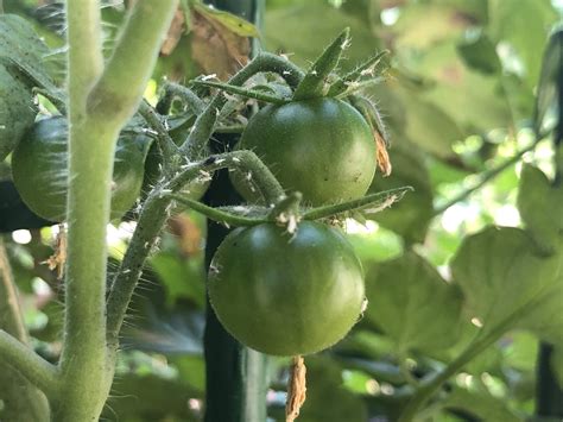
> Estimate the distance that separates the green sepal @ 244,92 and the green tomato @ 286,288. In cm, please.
approximately 4.2cm
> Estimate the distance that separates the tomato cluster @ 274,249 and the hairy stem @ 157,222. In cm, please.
approximately 2.7cm
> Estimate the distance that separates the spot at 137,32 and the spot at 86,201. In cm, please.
approximately 3.6cm
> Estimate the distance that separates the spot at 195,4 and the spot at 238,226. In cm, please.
approximately 10.1cm
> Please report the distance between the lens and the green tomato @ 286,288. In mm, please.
approximately 269mm
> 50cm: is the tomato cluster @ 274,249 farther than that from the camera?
no
